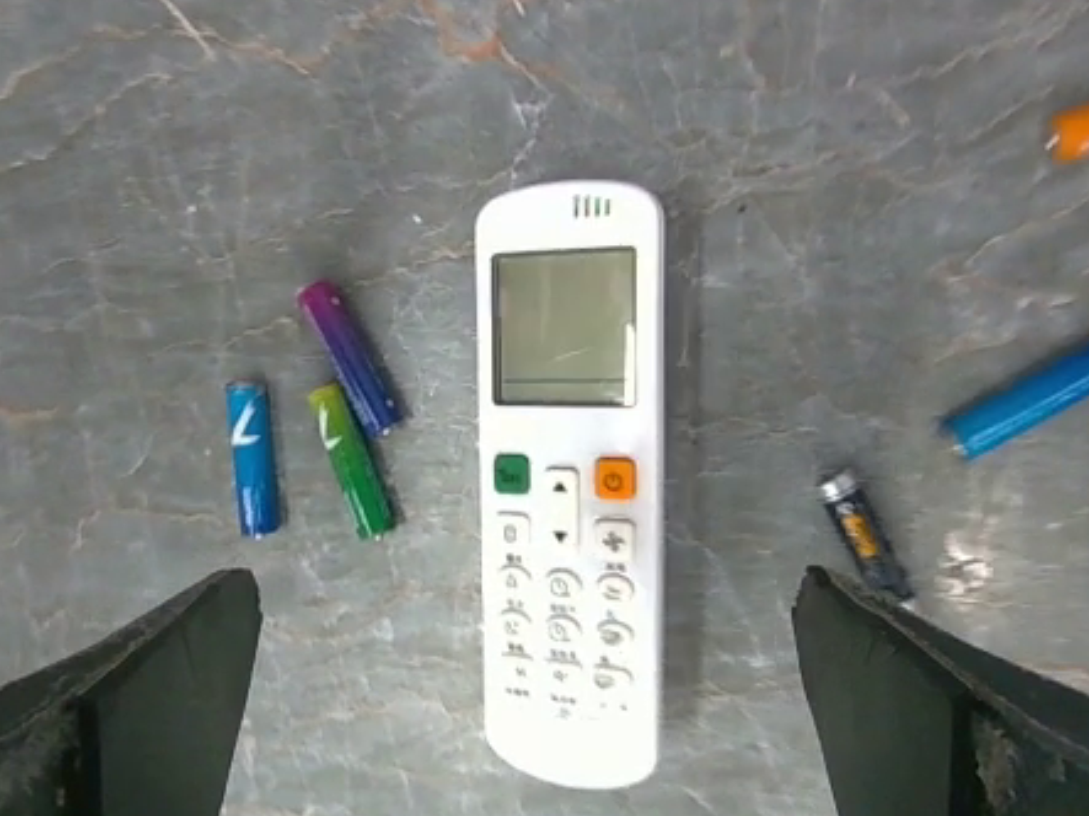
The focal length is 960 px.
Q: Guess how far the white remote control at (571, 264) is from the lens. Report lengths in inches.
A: 8.8in
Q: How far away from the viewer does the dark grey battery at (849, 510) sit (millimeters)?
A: 223mm
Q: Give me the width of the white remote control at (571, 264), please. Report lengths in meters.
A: 0.044m
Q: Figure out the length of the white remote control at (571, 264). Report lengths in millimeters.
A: 145mm
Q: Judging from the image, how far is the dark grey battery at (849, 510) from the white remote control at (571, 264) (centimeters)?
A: 8.6cm
